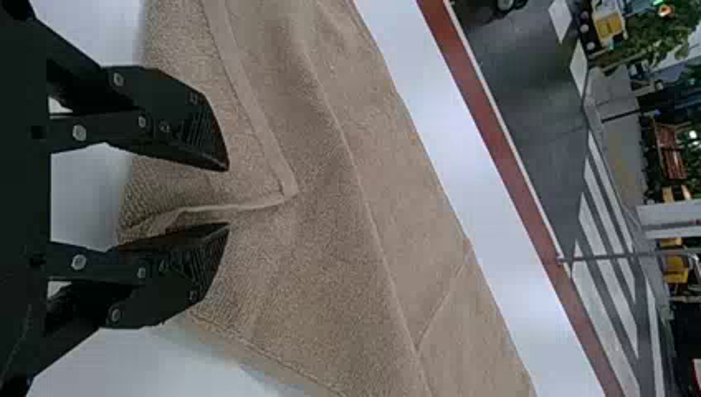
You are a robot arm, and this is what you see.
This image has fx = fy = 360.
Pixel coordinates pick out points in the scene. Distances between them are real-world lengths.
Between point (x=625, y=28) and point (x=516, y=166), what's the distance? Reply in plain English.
Taking depth into account, point (x=625, y=28) and point (x=516, y=166) are 656 cm apart.
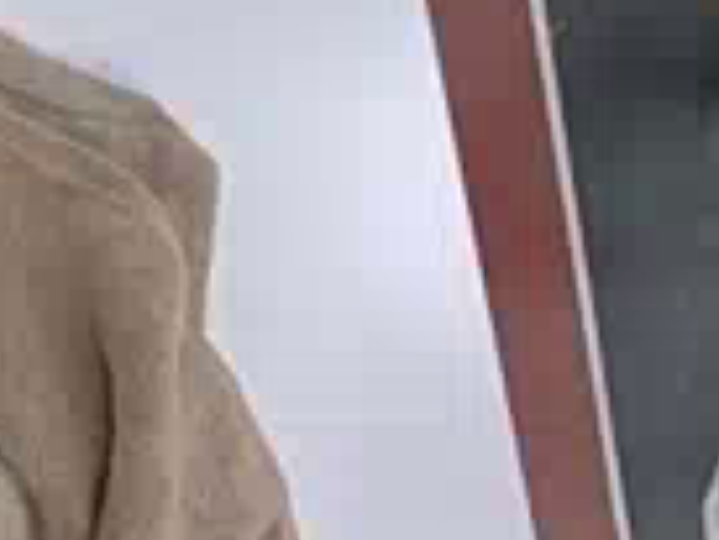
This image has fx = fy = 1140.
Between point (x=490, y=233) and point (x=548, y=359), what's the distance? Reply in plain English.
Taking depth into account, point (x=490, y=233) and point (x=548, y=359) are 51 cm apart.
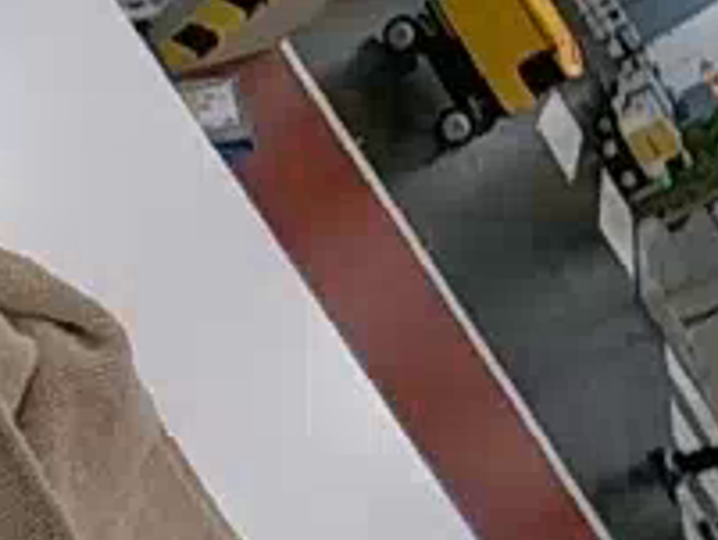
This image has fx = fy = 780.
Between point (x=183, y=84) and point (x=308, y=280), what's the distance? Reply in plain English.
Taking depth into account, point (x=183, y=84) and point (x=308, y=280) are 67 cm apart.
